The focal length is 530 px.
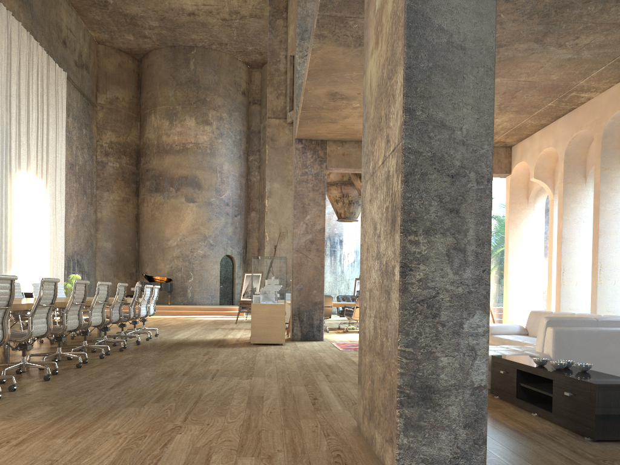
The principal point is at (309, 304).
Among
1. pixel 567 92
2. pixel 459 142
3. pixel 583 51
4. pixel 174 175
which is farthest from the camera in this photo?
pixel 174 175

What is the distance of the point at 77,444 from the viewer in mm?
3116

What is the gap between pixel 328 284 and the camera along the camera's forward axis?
23.8m

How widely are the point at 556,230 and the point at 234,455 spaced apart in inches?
336

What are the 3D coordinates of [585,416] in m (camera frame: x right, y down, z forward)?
(1.77, 0.72, 3.41)

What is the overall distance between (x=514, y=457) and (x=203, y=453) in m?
1.75

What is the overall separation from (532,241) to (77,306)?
27.7 feet

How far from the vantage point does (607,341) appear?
16.6 ft

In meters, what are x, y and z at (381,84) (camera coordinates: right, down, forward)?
(0.40, -1.25, 3.01)

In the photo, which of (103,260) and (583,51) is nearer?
(583,51)

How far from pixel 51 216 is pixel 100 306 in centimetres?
1253

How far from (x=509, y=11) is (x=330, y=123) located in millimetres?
4045

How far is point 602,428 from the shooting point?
10.9 ft

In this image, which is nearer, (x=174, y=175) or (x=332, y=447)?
(x=332, y=447)

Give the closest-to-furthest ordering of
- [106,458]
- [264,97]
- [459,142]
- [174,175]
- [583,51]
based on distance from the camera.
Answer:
[459,142]
[106,458]
[583,51]
[174,175]
[264,97]

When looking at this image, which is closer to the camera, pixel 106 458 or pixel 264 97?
pixel 106 458

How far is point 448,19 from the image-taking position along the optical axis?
8.25 feet

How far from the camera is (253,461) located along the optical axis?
2854 millimetres

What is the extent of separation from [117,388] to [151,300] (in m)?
5.80

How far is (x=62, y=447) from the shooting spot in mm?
3038

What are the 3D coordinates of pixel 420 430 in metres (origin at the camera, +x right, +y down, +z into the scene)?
(0.53, 0.60, 2.54)

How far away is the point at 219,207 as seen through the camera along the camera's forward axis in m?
23.7

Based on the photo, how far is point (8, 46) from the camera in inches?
584
